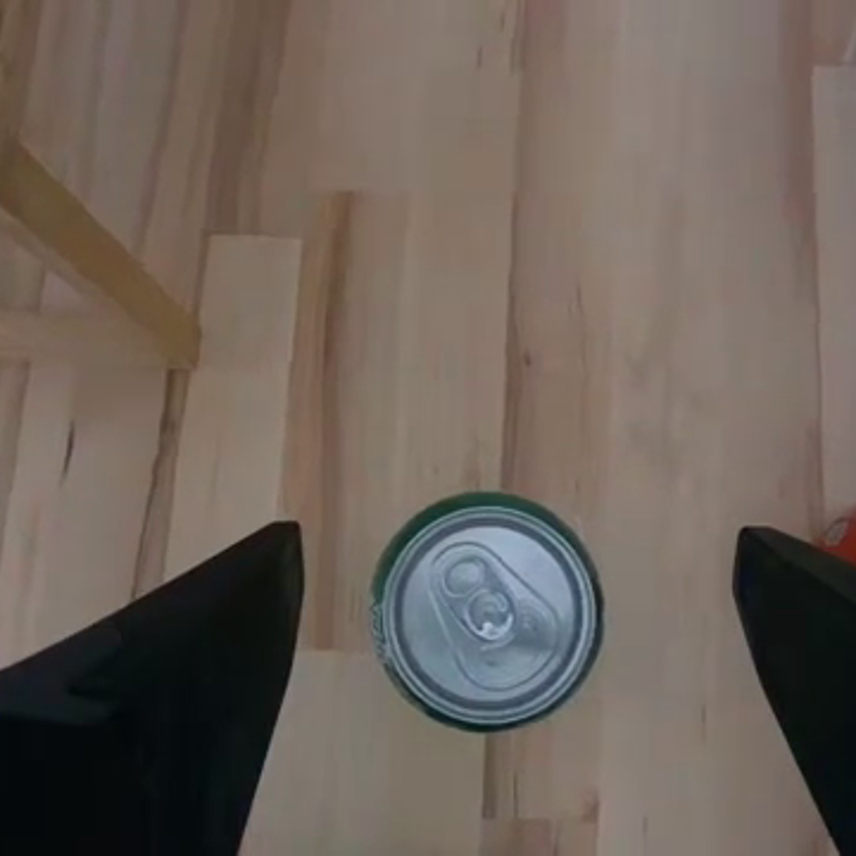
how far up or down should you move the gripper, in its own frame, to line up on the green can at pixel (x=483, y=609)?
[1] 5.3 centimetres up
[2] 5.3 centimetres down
[2]
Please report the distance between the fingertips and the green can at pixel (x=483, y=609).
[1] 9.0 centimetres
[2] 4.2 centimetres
[1]
